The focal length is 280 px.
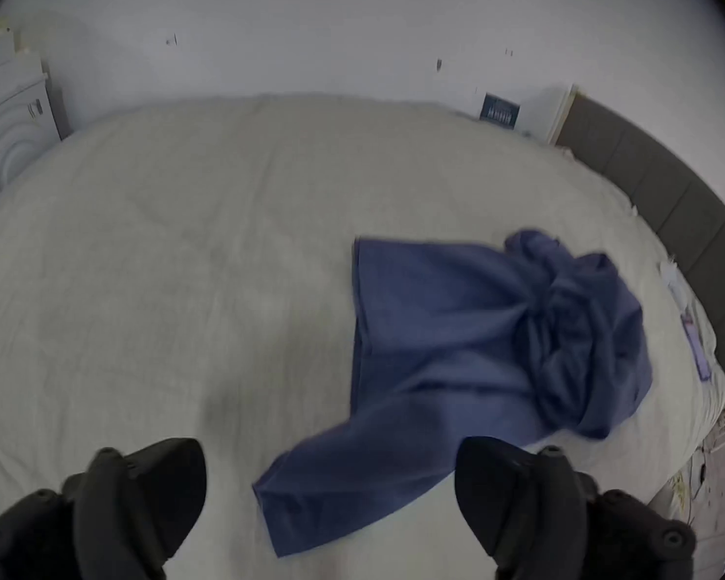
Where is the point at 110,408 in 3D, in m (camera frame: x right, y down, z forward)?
(-0.175, 0.081, 0.126)

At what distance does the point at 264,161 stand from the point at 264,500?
1.293ft

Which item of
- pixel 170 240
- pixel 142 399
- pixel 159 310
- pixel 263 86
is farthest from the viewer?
pixel 263 86

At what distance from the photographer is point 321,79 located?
81.2 cm

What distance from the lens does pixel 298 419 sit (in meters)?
0.158

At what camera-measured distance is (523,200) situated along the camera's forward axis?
416 mm

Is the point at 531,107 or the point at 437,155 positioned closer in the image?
the point at 437,155

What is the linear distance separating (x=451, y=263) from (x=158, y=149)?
0.521 metres

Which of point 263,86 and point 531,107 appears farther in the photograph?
point 531,107

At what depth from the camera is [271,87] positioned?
80.4 centimetres

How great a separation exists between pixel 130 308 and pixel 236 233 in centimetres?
12.5

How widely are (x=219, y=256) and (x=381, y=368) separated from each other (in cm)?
17.5

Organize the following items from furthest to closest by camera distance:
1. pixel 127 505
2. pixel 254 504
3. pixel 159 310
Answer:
pixel 159 310
pixel 254 504
pixel 127 505

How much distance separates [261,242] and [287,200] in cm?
7.5

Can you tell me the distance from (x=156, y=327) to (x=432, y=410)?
0.215 metres

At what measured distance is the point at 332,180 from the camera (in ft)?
1.114

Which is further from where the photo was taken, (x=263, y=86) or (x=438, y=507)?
(x=263, y=86)

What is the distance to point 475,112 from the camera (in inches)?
36.95

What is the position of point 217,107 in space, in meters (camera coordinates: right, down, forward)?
(-0.375, -0.511, 0.582)

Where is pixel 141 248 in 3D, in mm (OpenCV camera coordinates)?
(-226, -48, 223)

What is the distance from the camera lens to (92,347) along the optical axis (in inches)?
5.85

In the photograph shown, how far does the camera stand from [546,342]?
20.0 centimetres

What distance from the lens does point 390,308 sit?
0.218 meters
